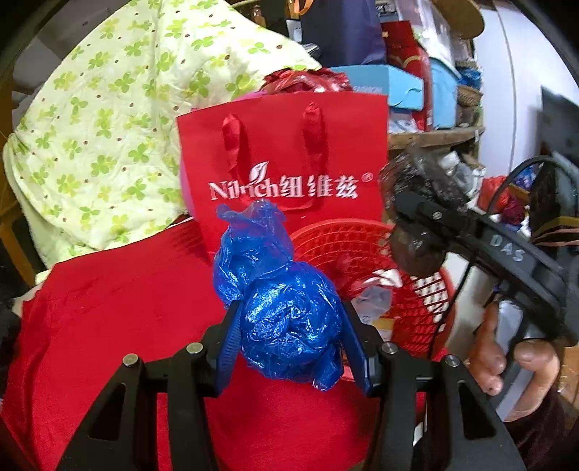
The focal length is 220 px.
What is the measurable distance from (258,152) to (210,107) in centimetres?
11.3

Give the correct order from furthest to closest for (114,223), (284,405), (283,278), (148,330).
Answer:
(114,223), (148,330), (284,405), (283,278)

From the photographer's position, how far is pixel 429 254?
13.6 centimetres

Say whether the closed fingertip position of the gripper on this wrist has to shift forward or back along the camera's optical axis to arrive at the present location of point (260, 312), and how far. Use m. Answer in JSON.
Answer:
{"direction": "back", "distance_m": 0.028}

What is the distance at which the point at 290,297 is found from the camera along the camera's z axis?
106 mm

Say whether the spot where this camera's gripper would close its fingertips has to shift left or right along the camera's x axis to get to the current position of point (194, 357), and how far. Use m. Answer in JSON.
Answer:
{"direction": "left", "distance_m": 0.035}

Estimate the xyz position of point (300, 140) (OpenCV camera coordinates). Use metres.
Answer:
(0.018, -0.160, 0.301)

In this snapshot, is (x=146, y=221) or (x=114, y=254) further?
(x=146, y=221)

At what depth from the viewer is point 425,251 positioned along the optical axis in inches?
5.36

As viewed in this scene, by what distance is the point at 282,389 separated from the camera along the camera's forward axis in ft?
0.874

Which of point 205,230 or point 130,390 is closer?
point 130,390

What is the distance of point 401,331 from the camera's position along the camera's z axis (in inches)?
10.68

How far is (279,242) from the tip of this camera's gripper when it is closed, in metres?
0.039

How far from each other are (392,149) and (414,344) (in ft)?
1.603

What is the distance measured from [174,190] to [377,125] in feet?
2.730

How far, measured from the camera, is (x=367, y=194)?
335mm

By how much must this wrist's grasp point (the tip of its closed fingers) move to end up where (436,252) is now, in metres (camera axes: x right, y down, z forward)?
(0.104, -0.032, 0.001)

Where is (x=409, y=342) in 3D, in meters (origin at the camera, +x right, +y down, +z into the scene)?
(0.163, 0.126, 0.248)

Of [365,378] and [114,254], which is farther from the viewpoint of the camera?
[114,254]

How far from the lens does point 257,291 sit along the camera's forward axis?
0.356 feet

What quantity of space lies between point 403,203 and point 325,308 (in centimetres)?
9.9

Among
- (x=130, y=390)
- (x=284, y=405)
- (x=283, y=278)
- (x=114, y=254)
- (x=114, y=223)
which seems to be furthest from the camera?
(x=114, y=223)

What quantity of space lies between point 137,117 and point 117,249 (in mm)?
578

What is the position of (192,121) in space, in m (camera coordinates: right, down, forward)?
(-0.163, -0.214, 0.305)

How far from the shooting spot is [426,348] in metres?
0.196

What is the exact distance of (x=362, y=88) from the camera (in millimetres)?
448

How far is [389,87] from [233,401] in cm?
69.9
